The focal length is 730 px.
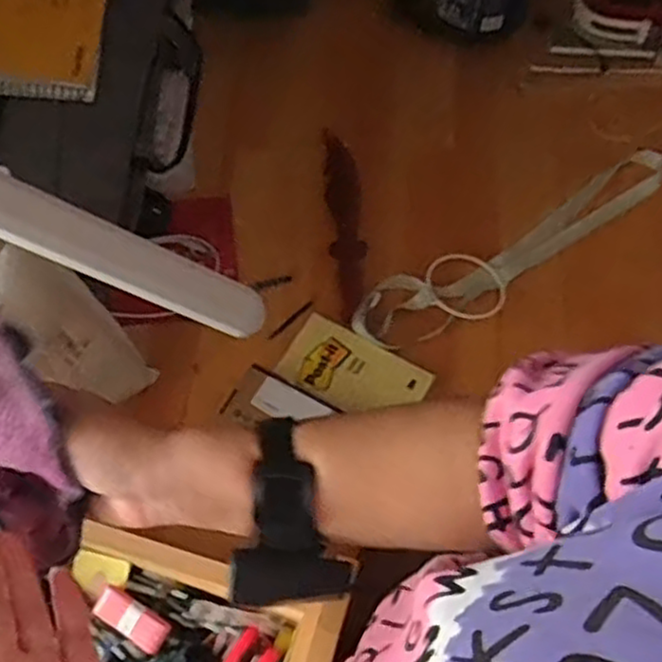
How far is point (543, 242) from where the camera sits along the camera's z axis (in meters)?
0.955

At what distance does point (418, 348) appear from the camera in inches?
32.18

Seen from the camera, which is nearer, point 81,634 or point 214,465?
point 81,634

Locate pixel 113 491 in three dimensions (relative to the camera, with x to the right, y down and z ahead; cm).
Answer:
(-12.7, 9.4, 41.1)

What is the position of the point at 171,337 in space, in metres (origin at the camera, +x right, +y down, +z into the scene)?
(-0.177, 0.007, 0.792)

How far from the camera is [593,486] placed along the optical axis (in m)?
0.324

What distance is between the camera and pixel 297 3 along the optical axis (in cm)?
98.3

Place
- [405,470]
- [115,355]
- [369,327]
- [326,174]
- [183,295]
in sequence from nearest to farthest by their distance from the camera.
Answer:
[405,470], [183,295], [115,355], [369,327], [326,174]

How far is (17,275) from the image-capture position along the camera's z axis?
1.949 feet

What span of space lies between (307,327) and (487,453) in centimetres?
46.4

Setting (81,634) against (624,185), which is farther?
(624,185)

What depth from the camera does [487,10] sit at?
97.3cm

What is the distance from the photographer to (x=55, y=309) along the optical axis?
63.6cm

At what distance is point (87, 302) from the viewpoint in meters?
0.676

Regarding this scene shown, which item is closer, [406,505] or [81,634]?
[81,634]

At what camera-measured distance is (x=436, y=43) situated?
100.7cm

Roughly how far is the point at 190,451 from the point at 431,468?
0.136 meters

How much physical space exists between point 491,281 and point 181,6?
1.575ft

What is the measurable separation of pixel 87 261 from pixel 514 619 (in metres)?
0.399

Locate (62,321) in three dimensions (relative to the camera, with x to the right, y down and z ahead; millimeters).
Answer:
(-243, -8, 643)

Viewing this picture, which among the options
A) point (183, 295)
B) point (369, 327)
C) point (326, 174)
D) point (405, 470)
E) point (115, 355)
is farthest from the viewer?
point (326, 174)

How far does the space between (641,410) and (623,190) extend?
68.7 cm
